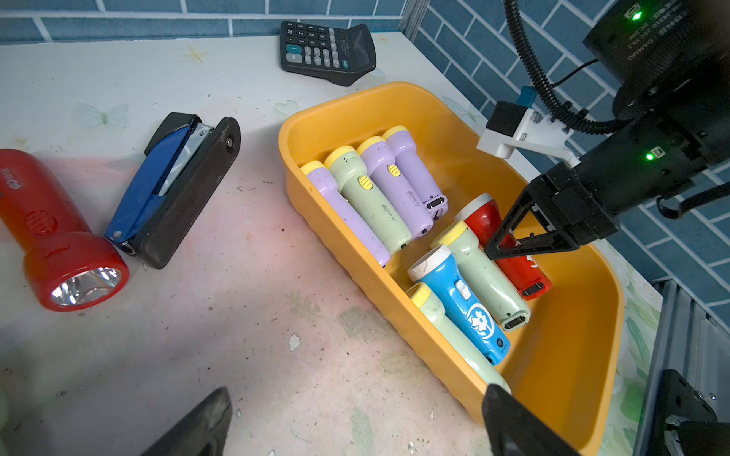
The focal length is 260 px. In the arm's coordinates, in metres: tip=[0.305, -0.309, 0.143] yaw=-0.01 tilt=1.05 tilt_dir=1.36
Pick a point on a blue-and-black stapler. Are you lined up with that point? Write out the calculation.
Blue-and-black stapler: pixel (173, 186)
Spot straight below the gripper: (302, 400)
Error right in the picture ≈ -0.127 m
Error up in the picture ≈ 0.144 m
Picture right, in the arm's axes = (cos(yaw), sin(yaw)) = (cos(-0.01), sin(-0.01)) = (1.000, -0.010)
Picture up, in the arm's axes = (-sin(yaw), cos(yaw)) = (0.010, 1.000)
Move = error right × picture right + error up × picture up = -0.127 × (1.000, -0.010) + 0.144 × (0.010, 1.000) = (-0.126, 0.145) m
Goal = tip + move = (0.305, -0.309) + (-0.126, 0.145) = (0.179, -0.164) m
Length of the move = √((-0.126)² + 0.145²) = 0.192 m
Lined up (within 0.02 m)? 0.192 ≥ 0.02, so no
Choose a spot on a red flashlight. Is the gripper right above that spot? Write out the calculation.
Red flashlight: pixel (523, 269)
Spot straight below the gripper: (302, 400)
Error right in the picture ≈ 0.226 m
Error up in the picture ≈ 0.118 m
Picture right, in the arm's axes = (cos(yaw), sin(yaw)) = (cos(-0.01), sin(-0.01)) = (1.000, -0.010)
Picture up, in the arm's axes = (-sin(yaw), cos(yaw)) = (0.010, 1.000)
Move = error right × picture right + error up × picture up = 0.226 × (1.000, -0.010) + 0.118 × (0.010, 1.000) = (0.227, 0.116) m
Goal = tip + move = (0.305, -0.309) + (0.227, 0.116) = (0.532, -0.193) m
Length of the move = √(0.227² + 0.116²) = 0.255 m
Lined up (within 0.02 m)? 0.255 ≥ 0.02, so no
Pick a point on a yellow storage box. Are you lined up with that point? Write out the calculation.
Yellow storage box: pixel (394, 98)
Spot straight below the gripper: (302, 400)
Error right in the picture ≈ 0.073 m
Error up in the picture ≈ 0.311 m
Picture right, in the arm's axes = (cos(yaw), sin(yaw)) = (cos(-0.01), sin(-0.01)) = (1.000, -0.010)
Picture up, in the arm's axes = (-sin(yaw), cos(yaw)) = (0.010, 1.000)
Move = error right × picture right + error up × picture up = 0.073 × (1.000, -0.010) + 0.311 × (0.010, 1.000) = (0.076, 0.310) m
Goal = tip + move = (0.305, -0.309) + (0.076, 0.310) = (0.381, 0.001) m
Length of the move = √(0.076² + 0.310²) = 0.319 m
Lined up (within 0.02 m)? 0.319 ≥ 0.02, so no
